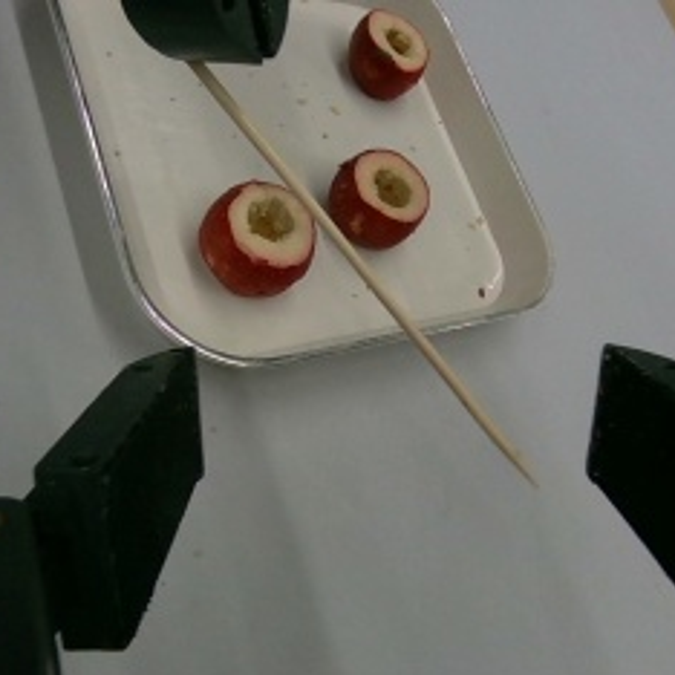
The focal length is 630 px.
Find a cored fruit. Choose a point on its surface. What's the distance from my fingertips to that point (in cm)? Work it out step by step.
Where the fingertips would meet: at (391, 382), depth ≈ 11.2 cm
Cored fruit: at (255, 229), depth ≈ 17.4 cm
Forward = object depth - fingertip depth = 17.4 - 11.2 = 6.2 cm
Right of the fingertips ≈ -3.3 cm
Down from the fingertips ≈ -3.9 cm
Distance = sqrt(forward^2 + right^2 + down^2) = sqrt(6.2^2 + (-3.3)^2 + (-3.9)^2) = 8.0 cm
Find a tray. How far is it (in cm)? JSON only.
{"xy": [468, 269], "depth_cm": 22.3}
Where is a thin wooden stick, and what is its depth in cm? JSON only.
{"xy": [200, 67], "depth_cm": 11.1}
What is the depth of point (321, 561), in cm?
16.1
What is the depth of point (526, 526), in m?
0.198
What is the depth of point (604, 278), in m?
0.266
